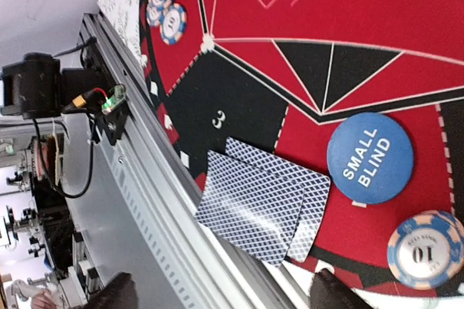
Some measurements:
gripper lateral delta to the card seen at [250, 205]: right 0.8 in
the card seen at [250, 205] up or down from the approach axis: down
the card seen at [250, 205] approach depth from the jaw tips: 3.4 in
